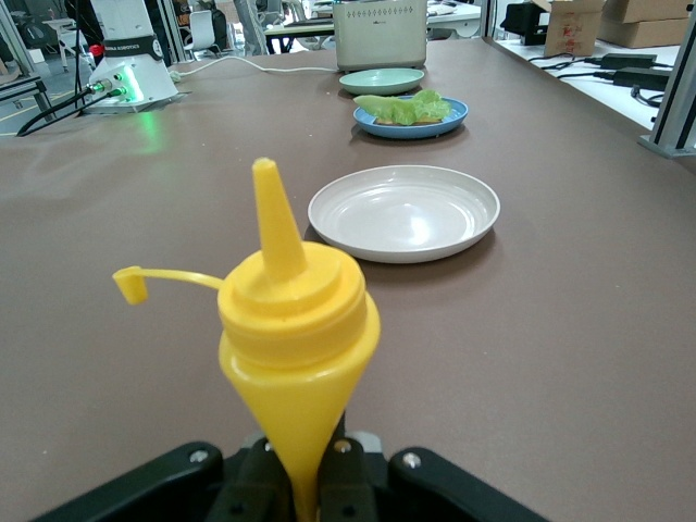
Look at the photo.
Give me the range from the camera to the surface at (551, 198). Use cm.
48.4

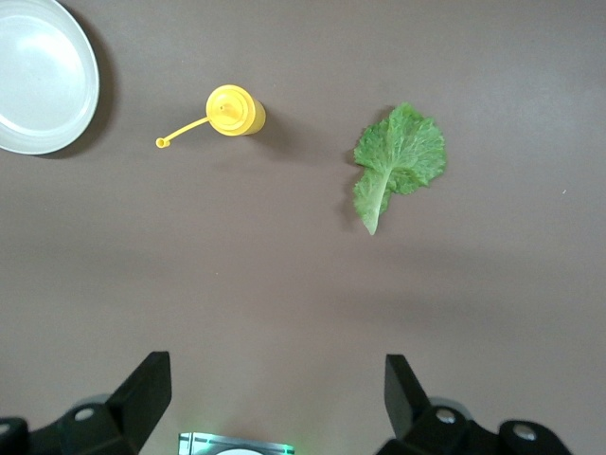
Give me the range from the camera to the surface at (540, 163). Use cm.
51.1

